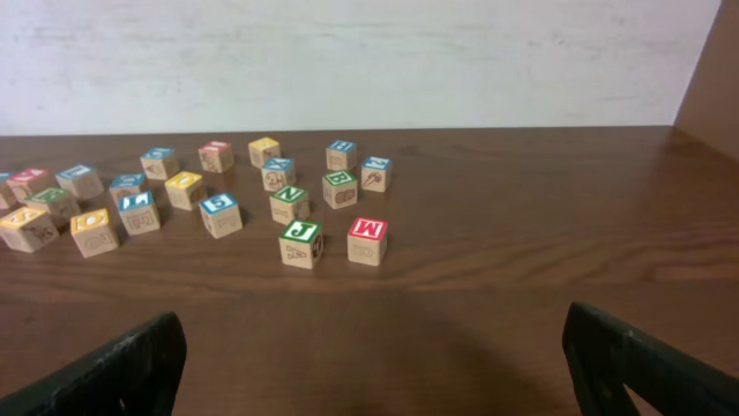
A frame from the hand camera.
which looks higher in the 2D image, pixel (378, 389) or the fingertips the fingertips
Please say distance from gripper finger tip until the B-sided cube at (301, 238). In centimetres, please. 24
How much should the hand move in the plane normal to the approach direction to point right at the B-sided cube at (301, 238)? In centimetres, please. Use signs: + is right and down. (-6, 9)
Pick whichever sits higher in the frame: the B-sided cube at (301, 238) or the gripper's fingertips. the B-sided cube at (301, 238)
